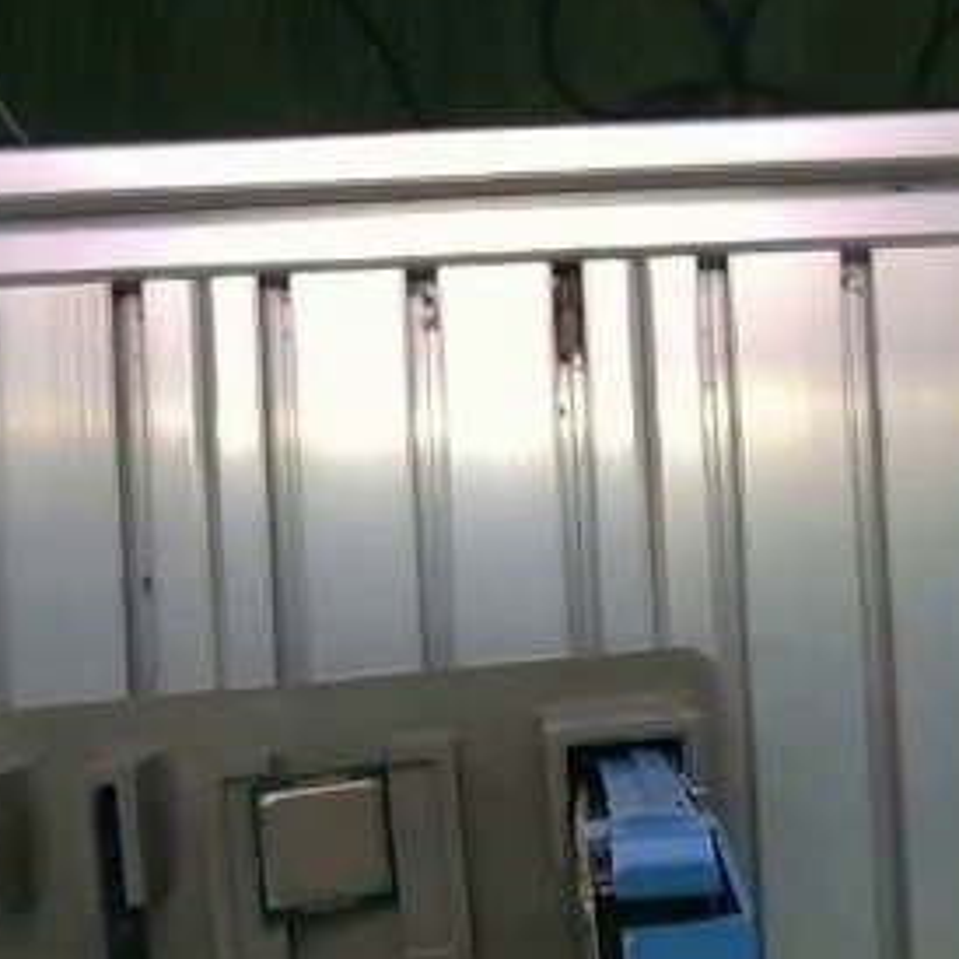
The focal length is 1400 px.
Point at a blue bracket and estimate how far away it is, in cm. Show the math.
Location: (673, 887)
Endpoints: (620, 930), (751, 907)
Apparent size = sqrt((751 - 620)^2 + (930 - 907)^2) = 133 px
Physical size: about 2.1 cm
Distance = focal length * physical size / apparent size = 1400 * 2.1 / 133 = 22.1 cm
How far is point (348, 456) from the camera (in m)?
0.379
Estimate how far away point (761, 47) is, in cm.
124.3
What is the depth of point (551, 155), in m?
0.382
